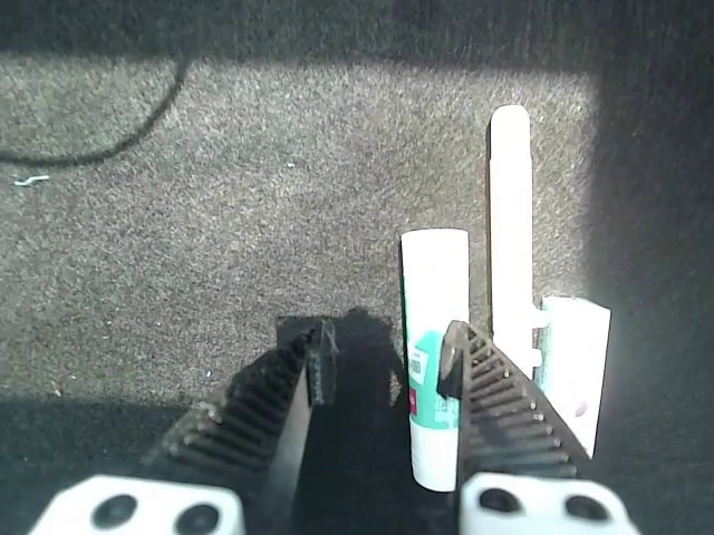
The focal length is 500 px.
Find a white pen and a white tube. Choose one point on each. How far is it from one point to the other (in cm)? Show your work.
White pen: at (510, 201), depth ≈ 15.6 cm
White tube: at (434, 290), depth ≈ 14.8 cm
Offset in the image plane ≈ 3.7 cm
Depth offset = 15.6 − 14.8 = 0.8 cm
Total distance = √(offset in the image plane² + depth offset²) = √(3.7² + 0.8²) = 3.8 cm
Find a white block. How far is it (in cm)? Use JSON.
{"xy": [580, 347], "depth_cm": 15.6}
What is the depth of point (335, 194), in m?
0.164
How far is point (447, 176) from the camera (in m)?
0.165
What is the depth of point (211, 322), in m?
0.169
